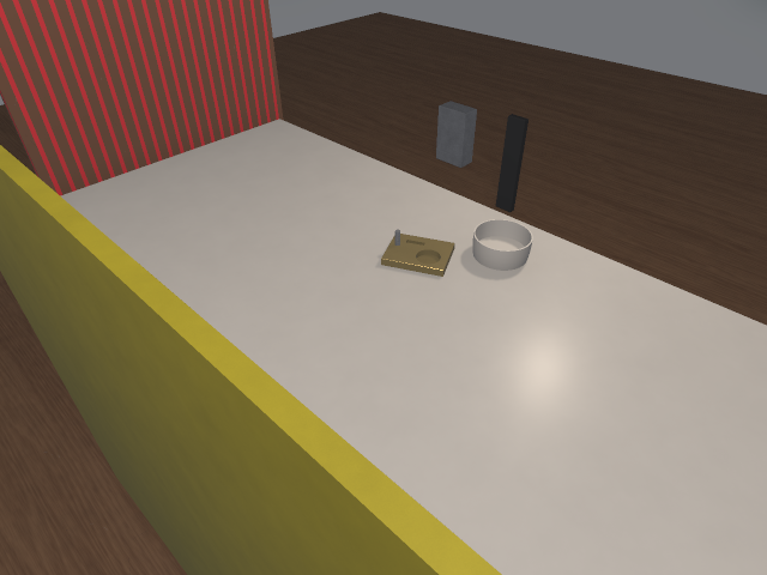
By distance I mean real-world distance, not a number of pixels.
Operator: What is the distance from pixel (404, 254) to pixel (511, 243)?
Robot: about 8.1 in
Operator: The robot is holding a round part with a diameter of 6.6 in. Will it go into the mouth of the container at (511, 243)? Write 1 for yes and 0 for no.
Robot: 0
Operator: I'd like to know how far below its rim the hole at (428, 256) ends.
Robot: about 0.4 in
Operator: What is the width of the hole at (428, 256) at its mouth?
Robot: about 1.8 in
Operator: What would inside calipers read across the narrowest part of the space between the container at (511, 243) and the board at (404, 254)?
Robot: about 1.3 in
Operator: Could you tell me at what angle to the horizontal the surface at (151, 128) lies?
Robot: about 90 degrees
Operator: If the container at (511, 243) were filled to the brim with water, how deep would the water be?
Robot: about 1.4 in
